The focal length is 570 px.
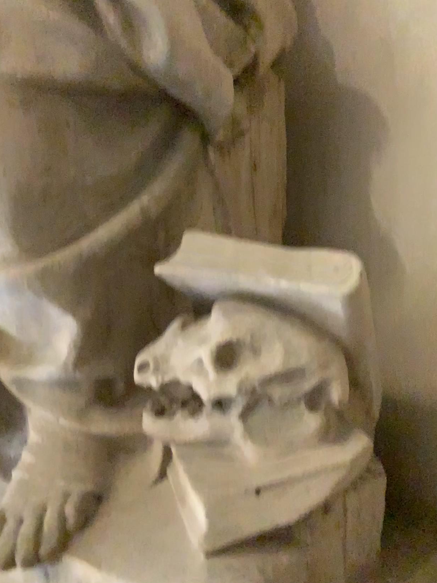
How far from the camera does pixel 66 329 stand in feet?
3.71

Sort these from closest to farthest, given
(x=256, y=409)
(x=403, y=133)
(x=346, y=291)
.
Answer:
(x=346, y=291) < (x=256, y=409) < (x=403, y=133)

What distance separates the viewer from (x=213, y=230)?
142cm

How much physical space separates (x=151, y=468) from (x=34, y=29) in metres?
0.86

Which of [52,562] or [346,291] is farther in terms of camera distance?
[52,562]

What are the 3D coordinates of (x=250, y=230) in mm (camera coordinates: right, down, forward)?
(86, -164, 1524)

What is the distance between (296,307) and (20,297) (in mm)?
520

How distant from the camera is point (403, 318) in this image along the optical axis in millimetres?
1563

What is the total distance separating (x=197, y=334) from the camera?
106 centimetres

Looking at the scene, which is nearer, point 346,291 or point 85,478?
point 346,291

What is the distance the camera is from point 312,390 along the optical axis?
1.01m

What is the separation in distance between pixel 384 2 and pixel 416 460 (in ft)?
4.20

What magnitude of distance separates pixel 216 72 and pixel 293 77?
2.66ft

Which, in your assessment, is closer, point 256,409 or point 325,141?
point 256,409

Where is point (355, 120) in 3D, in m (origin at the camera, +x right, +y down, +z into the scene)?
(0.41, -0.52, 1.73)

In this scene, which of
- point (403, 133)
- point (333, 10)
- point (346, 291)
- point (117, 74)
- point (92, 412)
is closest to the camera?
point (346, 291)

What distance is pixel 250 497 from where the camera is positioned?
95 cm

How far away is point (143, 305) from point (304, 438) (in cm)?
49

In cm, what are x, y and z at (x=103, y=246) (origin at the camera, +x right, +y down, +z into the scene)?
(-22, -9, 111)

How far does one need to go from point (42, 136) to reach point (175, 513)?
0.74m

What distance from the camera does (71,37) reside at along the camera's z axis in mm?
1028

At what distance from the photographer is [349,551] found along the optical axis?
1165 mm

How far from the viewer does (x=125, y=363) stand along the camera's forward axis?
4.10 ft
